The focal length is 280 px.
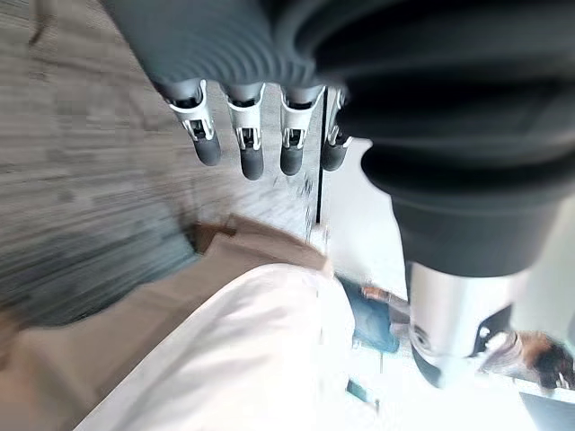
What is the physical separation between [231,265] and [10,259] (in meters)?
0.386

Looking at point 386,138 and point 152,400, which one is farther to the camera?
point 152,400

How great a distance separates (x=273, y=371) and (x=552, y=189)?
0.381m

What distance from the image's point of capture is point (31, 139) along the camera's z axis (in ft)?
1.648

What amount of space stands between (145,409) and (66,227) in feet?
1.561

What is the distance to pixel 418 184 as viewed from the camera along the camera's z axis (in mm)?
76

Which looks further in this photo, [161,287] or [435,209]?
[161,287]

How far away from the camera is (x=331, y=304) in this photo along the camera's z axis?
1.929ft

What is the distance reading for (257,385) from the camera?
1.137 ft

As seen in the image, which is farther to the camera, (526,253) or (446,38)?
(526,253)

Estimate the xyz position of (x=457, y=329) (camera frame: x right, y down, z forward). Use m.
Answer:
(0.067, 0.040, 0.115)

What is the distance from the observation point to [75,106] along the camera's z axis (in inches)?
22.26

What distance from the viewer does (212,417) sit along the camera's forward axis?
28.8 cm

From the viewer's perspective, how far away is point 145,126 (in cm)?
72.8

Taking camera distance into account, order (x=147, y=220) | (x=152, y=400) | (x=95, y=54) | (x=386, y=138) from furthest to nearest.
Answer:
(x=147, y=220) > (x=95, y=54) > (x=152, y=400) > (x=386, y=138)

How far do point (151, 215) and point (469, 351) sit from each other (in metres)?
0.812

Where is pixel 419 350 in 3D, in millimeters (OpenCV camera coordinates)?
(63, 60, 141)

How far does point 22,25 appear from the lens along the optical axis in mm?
459

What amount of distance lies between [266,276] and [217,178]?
625mm

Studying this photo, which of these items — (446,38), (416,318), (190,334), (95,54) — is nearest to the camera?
(446,38)

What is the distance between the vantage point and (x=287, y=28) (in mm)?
61

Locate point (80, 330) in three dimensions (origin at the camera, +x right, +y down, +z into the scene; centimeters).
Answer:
(-29.1, 13.6, 38.3)

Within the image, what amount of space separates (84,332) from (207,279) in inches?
8.33
